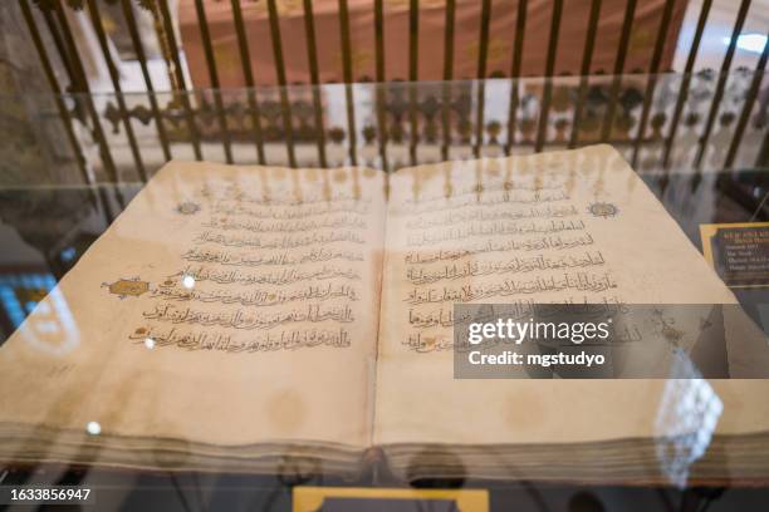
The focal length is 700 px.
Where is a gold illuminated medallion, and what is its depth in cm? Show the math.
Position in the image: (127, 288)
Opposite edges: (102, 285), (148, 288)
Span in pixels = √((148 - 102)² + (288 - 285)²) = 46 px
Real span ≈ 5.2 cm
Depth = focal length · real span / span in pixels = 700 · 5.2 / 46 = 79.1 cm
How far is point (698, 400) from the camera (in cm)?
63.5
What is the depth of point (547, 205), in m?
0.886
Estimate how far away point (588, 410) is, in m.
0.622
